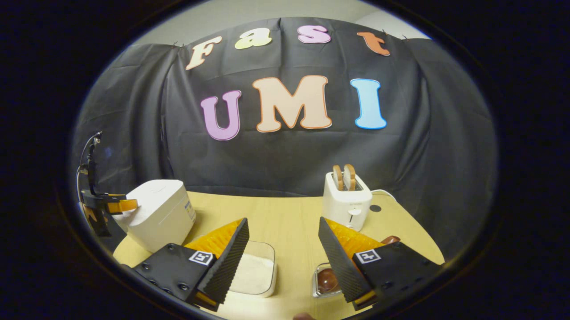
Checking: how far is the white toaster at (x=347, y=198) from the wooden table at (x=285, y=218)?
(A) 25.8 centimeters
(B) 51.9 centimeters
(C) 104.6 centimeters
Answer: A
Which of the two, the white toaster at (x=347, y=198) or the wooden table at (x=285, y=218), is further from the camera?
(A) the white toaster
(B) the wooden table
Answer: B
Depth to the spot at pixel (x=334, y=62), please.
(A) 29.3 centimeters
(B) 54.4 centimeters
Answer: B
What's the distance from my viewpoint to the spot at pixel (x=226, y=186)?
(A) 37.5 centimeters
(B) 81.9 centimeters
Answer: B
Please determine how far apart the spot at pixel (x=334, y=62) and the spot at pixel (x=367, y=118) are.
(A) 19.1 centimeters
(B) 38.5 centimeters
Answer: B
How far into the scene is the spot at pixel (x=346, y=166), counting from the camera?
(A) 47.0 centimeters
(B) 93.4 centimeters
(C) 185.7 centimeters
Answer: A
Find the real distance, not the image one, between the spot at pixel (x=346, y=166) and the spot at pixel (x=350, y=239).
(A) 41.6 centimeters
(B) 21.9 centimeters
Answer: A
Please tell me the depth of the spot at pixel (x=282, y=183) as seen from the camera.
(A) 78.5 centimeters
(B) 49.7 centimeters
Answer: A
